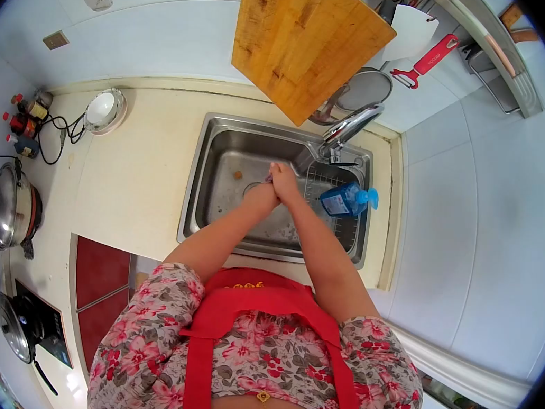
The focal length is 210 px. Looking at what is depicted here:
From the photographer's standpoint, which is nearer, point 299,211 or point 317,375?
point 317,375

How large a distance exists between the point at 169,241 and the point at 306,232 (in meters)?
0.416

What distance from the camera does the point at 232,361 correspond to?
17.5 centimetres

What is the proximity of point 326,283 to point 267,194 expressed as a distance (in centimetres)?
23.5

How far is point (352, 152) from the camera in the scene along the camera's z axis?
0.731 m

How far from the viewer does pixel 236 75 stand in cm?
58.9

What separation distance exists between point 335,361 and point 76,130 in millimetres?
992

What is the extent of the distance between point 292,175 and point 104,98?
71.7cm

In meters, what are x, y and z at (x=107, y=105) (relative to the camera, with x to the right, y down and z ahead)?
(-0.581, -0.357, 0.528)

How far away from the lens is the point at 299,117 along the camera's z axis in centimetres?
43.3

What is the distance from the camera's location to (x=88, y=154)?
54.8cm

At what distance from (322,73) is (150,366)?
0.435 m

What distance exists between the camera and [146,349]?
0.152 metres

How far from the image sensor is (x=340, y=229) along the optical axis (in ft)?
2.576

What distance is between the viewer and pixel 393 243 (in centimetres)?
67.0

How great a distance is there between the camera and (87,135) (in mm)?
543

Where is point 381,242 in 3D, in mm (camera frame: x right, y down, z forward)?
(412, 142, 718)

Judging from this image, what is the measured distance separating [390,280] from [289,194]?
19.92 inches

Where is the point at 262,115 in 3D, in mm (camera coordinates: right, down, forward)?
(-31, -306, 687)
